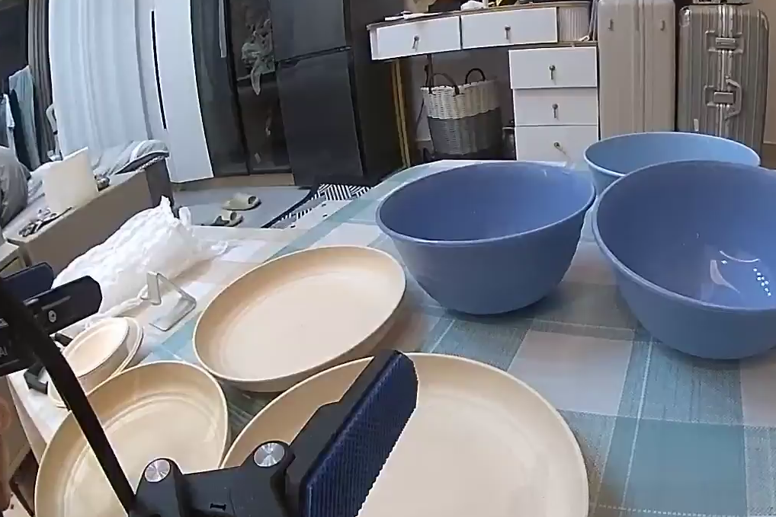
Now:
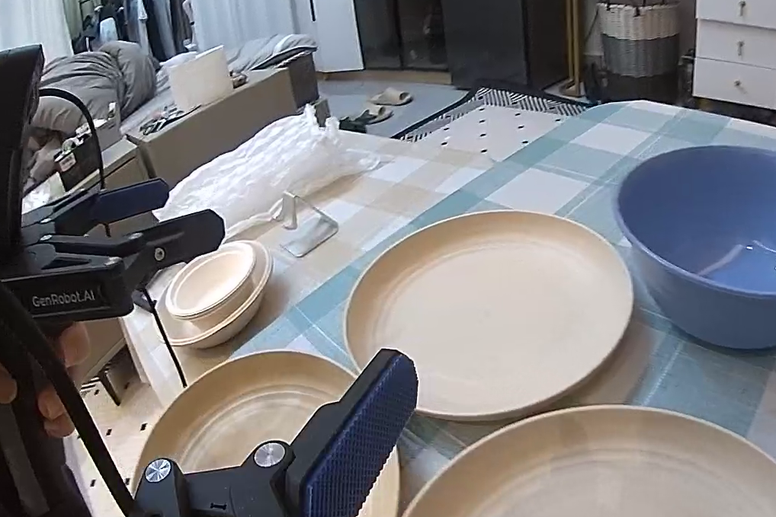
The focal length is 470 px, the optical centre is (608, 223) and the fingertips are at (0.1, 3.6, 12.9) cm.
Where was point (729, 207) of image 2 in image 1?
[478, 207]
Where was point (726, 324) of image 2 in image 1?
[474, 288]
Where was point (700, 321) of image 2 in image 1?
[455, 292]
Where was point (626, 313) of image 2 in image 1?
[398, 297]
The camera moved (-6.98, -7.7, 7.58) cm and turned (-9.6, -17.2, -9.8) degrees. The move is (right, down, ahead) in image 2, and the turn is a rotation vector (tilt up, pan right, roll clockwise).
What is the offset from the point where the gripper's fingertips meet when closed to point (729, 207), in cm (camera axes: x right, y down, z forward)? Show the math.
Match in image 1: (478, 207)
Lens distortion: small
Corrected for the turn = (478, 207) rotated by (9.6, 17.2, 9.8) degrees = (632, 119)
Shift in x = 632 - 729 = -97 px
Pixels from centre = 632 - 608 = 24 px
Depth = (focal length * move right - pixels from centre * move ahead) / shift = (470 * (-6.98) - 24 * 7.58) / (-97) = (-3280.6 - 181.92) / (-97) = -3462.52 / (-97) = 35.7 cm
Right of the camera ≈ 9.4 cm
Down from the camera ≈ -1.2 cm
From the fingertips = (right, down, depth) - fingertips = (9.4, -1.2, 35.7) - (0.1, 3.6, 12.9) = (9.3, -4.8, 22.8) cm
If I closed now, would that point be between the fingertips? no
